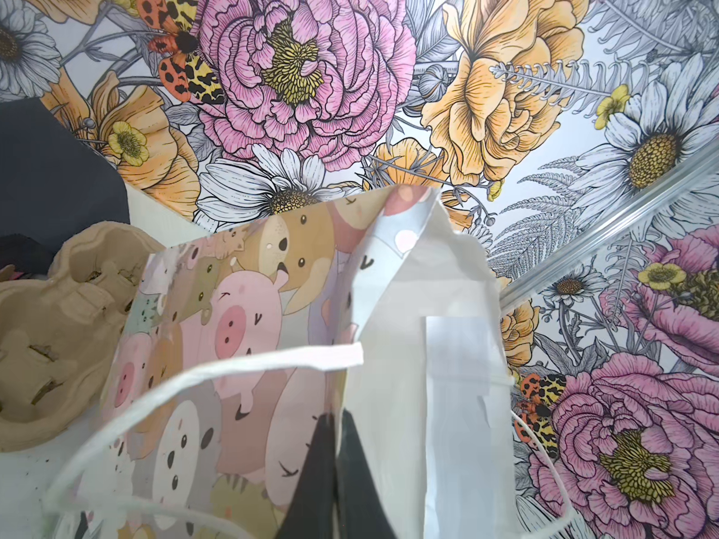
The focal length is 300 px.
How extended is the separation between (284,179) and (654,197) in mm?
802

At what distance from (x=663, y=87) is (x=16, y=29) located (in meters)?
1.031

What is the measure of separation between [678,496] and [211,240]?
76.2 centimetres

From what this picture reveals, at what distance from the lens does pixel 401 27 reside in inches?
17.56

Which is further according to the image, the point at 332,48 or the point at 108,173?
the point at 332,48

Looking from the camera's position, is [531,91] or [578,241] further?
[578,241]

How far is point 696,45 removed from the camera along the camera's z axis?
0.558 metres

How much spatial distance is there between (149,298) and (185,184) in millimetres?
345

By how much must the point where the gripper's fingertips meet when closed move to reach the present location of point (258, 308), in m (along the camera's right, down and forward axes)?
(-0.044, -0.029, 0.058)

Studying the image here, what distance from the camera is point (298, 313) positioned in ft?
0.450

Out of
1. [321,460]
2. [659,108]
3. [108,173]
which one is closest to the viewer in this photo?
[321,460]

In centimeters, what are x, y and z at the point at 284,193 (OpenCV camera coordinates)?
(-14.4, -13.5, 55.5)

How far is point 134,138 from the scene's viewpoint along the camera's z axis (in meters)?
0.450

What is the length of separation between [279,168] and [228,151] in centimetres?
8.7

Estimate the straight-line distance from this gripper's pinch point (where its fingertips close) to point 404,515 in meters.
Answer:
0.069

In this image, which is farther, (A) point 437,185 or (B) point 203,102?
(A) point 437,185

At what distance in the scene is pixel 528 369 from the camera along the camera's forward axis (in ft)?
2.433

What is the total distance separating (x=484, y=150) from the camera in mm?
590

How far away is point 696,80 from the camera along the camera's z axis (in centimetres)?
59.7

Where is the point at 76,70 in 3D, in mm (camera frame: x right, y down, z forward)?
(-398, -262, 386)

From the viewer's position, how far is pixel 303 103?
47.4cm

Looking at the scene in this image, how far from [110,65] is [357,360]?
548 millimetres

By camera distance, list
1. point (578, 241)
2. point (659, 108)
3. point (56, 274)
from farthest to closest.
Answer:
1. point (578, 241)
2. point (659, 108)
3. point (56, 274)

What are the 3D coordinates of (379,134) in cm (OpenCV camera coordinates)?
(3.3, -22.3, 53.1)

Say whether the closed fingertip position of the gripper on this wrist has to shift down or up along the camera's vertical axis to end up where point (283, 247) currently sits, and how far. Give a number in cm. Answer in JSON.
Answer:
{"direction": "up", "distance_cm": 5.9}

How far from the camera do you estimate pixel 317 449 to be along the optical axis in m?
0.077

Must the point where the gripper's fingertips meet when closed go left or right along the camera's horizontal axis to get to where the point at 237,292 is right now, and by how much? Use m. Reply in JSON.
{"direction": "left", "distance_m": 0.061}
